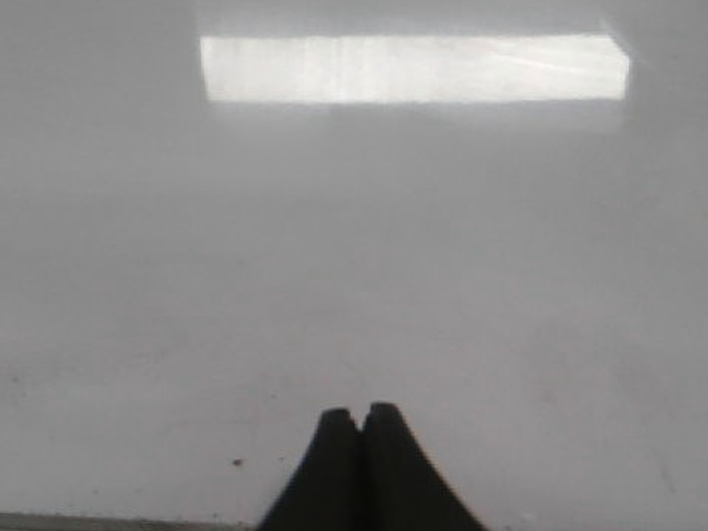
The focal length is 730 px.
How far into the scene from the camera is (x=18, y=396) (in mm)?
159

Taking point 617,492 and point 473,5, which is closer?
point 617,492

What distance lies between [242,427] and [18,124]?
0.085 m

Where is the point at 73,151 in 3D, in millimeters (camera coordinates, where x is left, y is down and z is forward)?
(63, -26, 166)

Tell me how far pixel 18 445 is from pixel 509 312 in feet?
0.363

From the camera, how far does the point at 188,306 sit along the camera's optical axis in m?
0.163

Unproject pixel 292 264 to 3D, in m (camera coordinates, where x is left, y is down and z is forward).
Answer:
(0.014, 0.000, 0.164)

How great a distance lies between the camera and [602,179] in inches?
6.68

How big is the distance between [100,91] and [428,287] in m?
0.087

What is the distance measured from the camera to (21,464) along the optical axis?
0.156 meters

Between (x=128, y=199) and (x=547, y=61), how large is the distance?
104mm

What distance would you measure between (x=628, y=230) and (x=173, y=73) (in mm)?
112

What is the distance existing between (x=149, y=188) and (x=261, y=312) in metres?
0.038

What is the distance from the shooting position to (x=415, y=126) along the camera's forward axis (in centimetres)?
17.3

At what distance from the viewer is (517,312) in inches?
6.54

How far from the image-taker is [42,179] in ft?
0.540

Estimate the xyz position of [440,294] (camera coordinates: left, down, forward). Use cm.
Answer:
(-2.0, 0.7, 16.7)

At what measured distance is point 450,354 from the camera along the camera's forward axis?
164 mm

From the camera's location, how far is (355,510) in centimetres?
8.5

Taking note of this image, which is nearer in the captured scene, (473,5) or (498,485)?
(498,485)

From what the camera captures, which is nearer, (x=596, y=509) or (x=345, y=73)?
(x=596, y=509)
